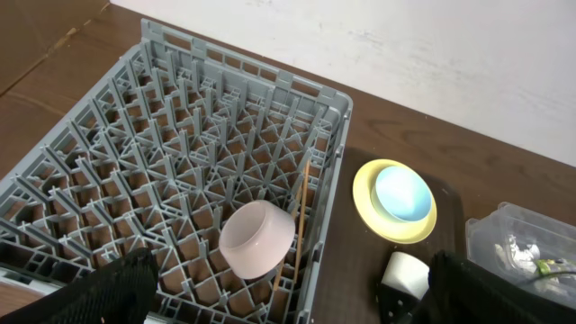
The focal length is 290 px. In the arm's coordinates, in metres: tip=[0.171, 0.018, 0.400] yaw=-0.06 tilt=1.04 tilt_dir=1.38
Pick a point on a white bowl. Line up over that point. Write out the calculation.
White bowl: at (256, 237)
Spot straight below the gripper: below the picture
Offset right in the picture ~ 0.025 m
Offset up in the picture ~ 0.103 m
Picture right, in the arm's axes = (cos(yaw), sin(yaw)) = (cos(-0.06), sin(-0.06)) = (0.998, -0.060)
Picture up, in the arm's axes = (-sin(yaw), cos(yaw)) = (0.060, 0.998)
Move = offset right * picture right + offset up * picture up = 0.025 * (0.998, -0.060) + 0.103 * (0.060, 0.998) = (0.031, 0.101) m
Goal = tip + move = (0.171, 0.018) + (0.031, 0.101) = (0.202, 0.119) m
Distance to move = sqrt(0.031**2 + 0.101**2) = 0.106 m
Lined up already (within 0.02 m)? 0.106 >= 0.02, so no
